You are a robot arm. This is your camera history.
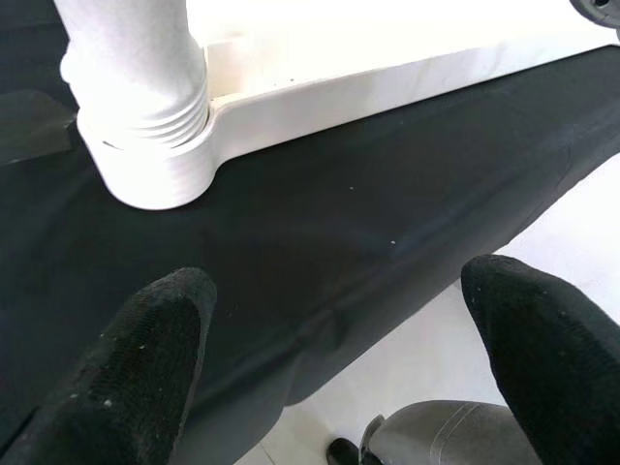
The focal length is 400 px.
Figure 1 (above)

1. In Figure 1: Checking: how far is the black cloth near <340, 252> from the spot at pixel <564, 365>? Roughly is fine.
0.15 m
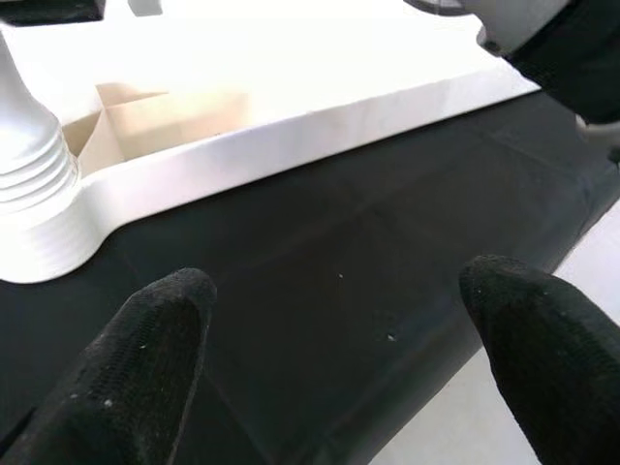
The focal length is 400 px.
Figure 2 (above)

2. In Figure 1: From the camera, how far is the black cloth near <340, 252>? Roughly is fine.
0.21 m
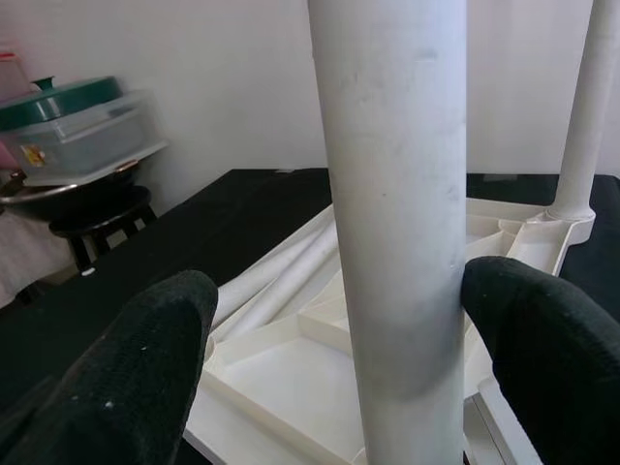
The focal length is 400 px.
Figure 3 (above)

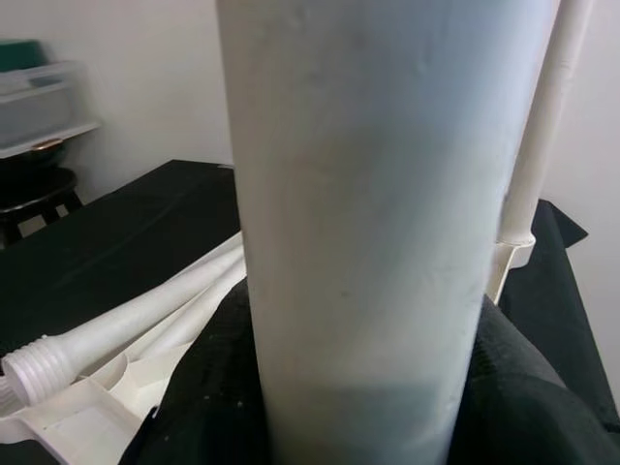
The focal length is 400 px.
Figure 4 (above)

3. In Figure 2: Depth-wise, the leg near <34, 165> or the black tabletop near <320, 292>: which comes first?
the leg
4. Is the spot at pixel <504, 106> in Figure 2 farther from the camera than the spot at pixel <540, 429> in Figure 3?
yes
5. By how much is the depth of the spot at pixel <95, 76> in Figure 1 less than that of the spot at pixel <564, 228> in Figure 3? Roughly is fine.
0.27 m
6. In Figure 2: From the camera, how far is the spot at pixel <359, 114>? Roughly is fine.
0.26 m
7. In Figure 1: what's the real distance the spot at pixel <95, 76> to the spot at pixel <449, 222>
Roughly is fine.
0.20 m
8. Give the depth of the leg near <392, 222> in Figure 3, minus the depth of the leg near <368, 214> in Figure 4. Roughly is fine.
0.03 m
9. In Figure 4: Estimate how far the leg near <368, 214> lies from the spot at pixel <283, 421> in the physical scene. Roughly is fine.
0.03 m
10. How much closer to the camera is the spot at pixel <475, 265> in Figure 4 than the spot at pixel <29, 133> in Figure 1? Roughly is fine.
0.17 m
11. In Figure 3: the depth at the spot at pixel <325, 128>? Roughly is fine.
0.09 m
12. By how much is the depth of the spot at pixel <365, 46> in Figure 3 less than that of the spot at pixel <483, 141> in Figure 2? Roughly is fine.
0.23 m
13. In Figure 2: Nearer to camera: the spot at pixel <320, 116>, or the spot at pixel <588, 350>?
the spot at pixel <588, 350>
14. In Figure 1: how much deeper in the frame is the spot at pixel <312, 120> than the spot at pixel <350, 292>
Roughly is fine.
0.05 m
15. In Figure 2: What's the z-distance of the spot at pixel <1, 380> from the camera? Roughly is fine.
0.15 m
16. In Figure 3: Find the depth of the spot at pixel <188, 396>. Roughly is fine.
0.08 m
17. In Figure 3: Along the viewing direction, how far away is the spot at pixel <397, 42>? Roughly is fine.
0.07 m
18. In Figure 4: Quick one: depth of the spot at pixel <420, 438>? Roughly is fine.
0.06 m
